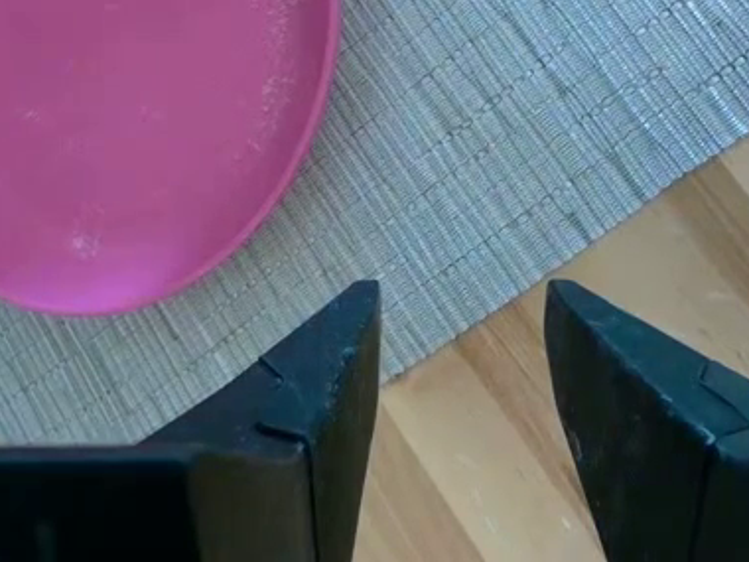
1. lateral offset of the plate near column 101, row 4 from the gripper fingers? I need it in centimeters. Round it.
Around 13 cm left.
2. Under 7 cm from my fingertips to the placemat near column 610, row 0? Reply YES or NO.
NO
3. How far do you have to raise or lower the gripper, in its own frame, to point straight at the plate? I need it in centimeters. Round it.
Moving 4 cm up aligns it.
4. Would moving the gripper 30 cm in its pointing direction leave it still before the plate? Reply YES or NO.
NO
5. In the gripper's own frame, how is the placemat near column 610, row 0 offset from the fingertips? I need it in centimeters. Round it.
It's 5 cm right, 5 cm up and 11 cm forward.
